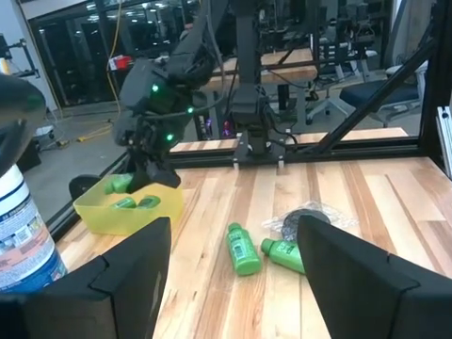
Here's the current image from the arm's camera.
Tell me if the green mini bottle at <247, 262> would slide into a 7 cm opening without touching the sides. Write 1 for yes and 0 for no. 1
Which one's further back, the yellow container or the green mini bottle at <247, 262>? the yellow container
